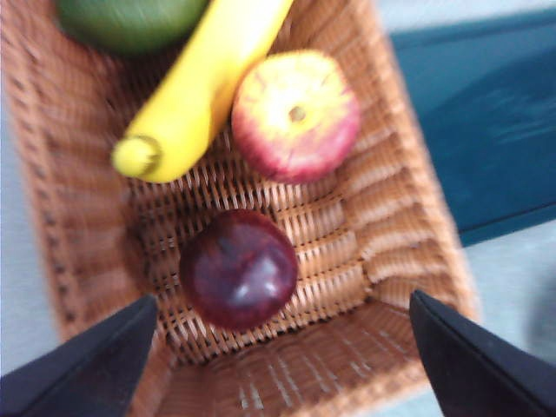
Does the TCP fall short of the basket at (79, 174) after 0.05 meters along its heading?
yes

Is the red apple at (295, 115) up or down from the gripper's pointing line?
The gripper should go up.

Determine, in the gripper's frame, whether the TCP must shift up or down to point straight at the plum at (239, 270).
You'd move down.

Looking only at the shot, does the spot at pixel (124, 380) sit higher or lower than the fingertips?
In the shot, the spot at pixel (124, 380) appears lower than the fingertips.

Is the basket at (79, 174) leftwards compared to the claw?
yes

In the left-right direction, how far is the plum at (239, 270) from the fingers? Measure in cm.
Estimate: 2.2 centimeters left.

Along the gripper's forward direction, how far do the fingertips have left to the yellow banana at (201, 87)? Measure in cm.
The yellow banana at (201, 87): 11.0 centimeters.

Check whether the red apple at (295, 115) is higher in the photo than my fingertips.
Yes.

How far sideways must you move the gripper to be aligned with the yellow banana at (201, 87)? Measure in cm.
Approximately 4.4 centimeters left.

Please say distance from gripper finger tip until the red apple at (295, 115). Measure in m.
0.106 meters in a straight line.

